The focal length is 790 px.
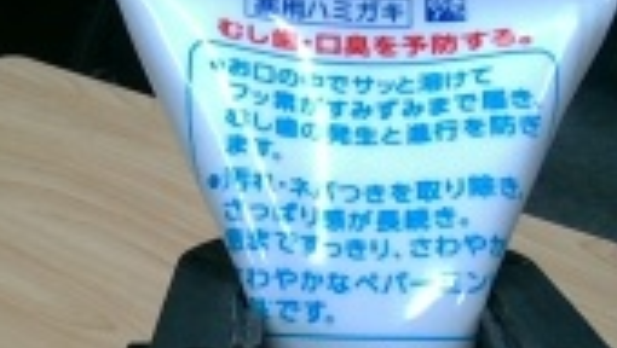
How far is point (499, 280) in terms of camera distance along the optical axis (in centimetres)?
9.0

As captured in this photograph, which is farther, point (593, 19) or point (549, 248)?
point (549, 248)

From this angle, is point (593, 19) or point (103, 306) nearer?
point (593, 19)

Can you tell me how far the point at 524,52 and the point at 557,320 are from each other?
0.090ft

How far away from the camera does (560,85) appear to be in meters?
0.081

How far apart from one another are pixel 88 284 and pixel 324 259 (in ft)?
1.132

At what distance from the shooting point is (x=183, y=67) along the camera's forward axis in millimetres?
83

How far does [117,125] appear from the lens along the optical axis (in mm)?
523

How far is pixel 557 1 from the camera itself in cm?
8.1

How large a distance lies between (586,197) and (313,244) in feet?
4.783

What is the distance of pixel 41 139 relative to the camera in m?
0.515

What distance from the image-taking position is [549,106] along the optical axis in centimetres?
8.1

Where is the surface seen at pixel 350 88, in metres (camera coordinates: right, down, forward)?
(0.004, -0.008, 0.080)

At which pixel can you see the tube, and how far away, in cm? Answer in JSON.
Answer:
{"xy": [361, 168], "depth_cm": 8.0}

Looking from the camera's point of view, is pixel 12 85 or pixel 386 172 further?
pixel 12 85

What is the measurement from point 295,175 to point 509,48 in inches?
0.96

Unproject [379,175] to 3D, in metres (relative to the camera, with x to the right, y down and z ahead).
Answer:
(0.007, 0.000, 0.080)

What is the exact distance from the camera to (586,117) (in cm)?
165.1
